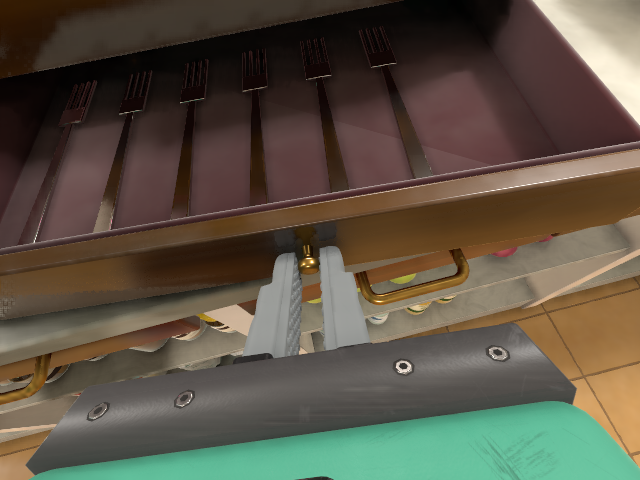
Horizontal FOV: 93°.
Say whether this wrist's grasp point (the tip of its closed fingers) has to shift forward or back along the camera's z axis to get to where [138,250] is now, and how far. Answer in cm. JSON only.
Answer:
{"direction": "back", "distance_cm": 2.0}

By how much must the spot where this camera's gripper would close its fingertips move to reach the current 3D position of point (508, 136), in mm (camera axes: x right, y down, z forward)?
(134, -85, 44)

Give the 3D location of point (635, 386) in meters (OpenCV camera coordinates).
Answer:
(0.905, 0.420, 0.870)

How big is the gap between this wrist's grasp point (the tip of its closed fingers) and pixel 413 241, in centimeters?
6.0

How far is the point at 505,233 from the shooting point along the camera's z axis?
0.177 meters

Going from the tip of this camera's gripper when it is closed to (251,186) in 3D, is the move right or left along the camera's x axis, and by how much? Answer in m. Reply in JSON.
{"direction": "left", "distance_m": 0.042}

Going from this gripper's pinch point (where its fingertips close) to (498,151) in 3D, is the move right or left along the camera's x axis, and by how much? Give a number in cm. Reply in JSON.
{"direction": "right", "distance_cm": 12.5}

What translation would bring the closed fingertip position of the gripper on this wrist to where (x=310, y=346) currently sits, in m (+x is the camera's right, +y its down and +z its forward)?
(-0.021, 0.282, 0.680)

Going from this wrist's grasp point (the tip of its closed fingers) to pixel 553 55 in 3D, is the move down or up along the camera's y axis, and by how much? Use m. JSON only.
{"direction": "up", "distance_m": 0.129}

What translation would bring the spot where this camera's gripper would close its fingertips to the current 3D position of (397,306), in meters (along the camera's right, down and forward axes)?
(0.156, 0.116, 0.427)

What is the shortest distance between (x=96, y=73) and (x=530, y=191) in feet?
1.253

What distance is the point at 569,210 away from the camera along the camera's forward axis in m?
0.160

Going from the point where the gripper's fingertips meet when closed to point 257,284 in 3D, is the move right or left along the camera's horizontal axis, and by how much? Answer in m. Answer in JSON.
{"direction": "left", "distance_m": 0.035}

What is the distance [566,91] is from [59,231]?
13.60 inches

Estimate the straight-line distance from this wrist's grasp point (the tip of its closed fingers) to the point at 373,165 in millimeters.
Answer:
90

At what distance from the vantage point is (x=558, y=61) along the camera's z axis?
186 millimetres

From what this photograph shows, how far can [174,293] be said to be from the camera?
19.9 centimetres

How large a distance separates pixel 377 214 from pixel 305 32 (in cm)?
24.3

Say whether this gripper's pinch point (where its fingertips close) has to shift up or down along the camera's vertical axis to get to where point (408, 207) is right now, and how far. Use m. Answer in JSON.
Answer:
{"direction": "up", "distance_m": 0.029}

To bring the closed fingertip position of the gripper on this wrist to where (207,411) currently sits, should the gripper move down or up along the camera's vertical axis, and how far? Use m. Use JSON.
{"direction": "down", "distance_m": 0.023}
